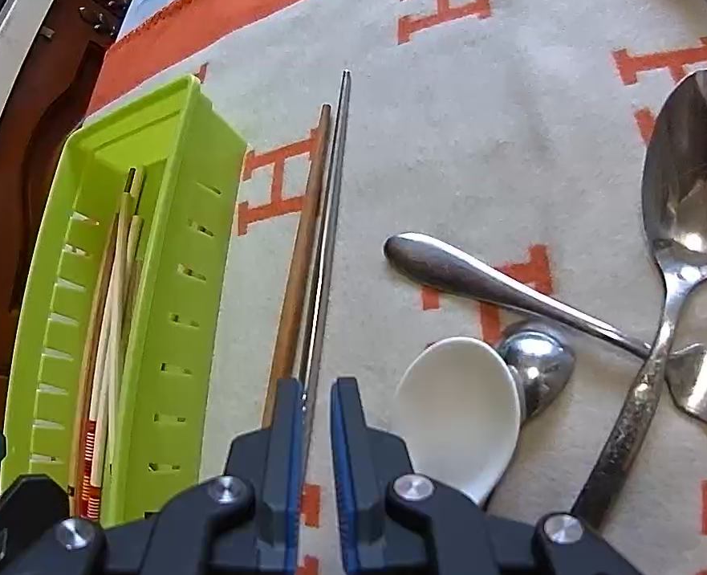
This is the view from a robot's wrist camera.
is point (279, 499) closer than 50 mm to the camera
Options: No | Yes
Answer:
No
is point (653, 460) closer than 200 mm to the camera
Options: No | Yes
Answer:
Yes
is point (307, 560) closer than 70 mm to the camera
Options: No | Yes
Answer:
No
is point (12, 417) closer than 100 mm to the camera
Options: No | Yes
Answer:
No
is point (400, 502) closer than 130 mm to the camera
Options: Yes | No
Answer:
Yes
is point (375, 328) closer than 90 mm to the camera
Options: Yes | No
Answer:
No
